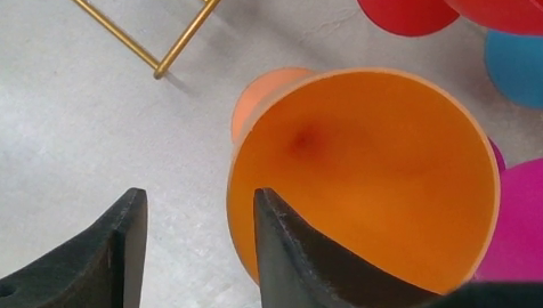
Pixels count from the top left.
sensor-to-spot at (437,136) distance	178 millimeters
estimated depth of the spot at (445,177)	189 millimeters
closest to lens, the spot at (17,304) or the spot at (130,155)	the spot at (17,304)
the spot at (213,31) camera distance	301 millimeters
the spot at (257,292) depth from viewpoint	335 millimeters
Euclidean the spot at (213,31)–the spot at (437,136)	168 millimeters
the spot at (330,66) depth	314 millimeters
